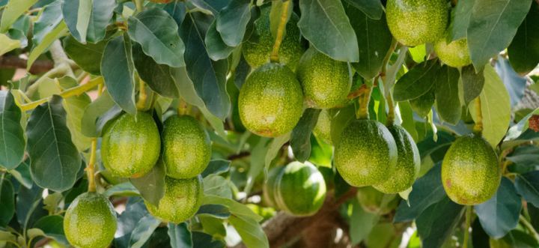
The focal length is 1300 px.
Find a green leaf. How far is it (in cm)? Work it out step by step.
Pixel: (52, 147)
Endpoints: (46, 103), (58, 190)
Span in pixels = √((58 − 46)² + (190 − 103)²) = 88 px
True span ≈ 12.0 cm
Depth = focal length × true span / span in pixels = 1300 × 12.0 / 88 = 177.3 cm
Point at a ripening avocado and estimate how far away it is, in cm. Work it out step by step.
Pixel: (271, 100)
Endpoints: (264, 135), (277, 64)
Span in pixels = √((277 − 264)² + (135 − 64)²) = 72 px
True span ≈ 9.0 cm
Depth = focal length × true span / span in pixels = 1300 × 9.0 / 72 = 162.5 cm
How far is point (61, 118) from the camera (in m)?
1.795
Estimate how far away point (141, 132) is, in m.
1.663
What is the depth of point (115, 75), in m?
1.603
